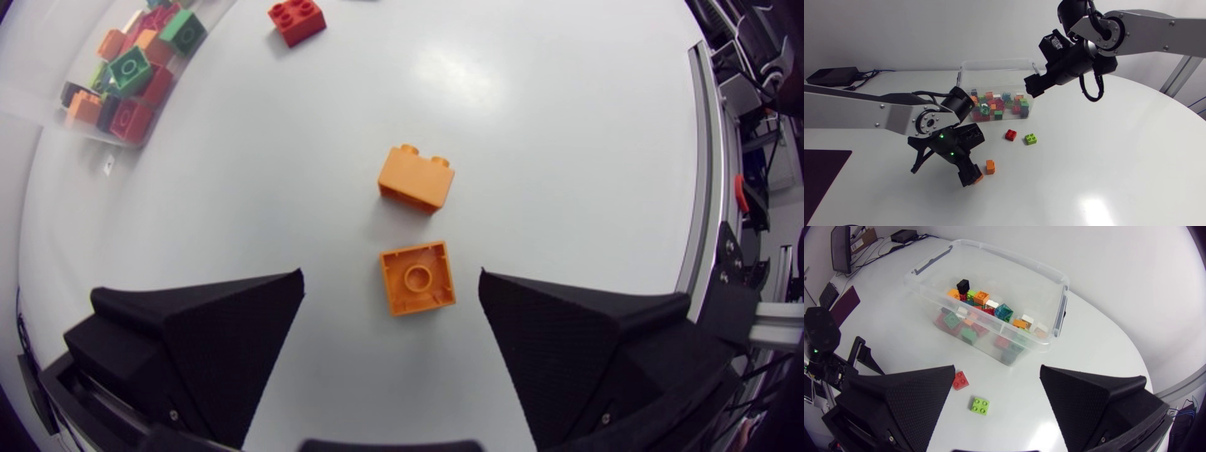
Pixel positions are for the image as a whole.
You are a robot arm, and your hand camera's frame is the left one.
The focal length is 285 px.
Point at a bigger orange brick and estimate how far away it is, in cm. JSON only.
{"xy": [415, 178], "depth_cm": 12.8}
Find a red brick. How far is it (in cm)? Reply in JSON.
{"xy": [297, 19], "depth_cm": 15.5}
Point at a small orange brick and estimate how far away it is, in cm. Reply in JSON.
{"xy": [418, 278], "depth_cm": 13.7}
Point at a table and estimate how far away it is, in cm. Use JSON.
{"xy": [565, 126], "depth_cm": 16.3}
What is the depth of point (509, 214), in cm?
15.6
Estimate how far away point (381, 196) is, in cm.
15.9
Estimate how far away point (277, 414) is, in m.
0.142
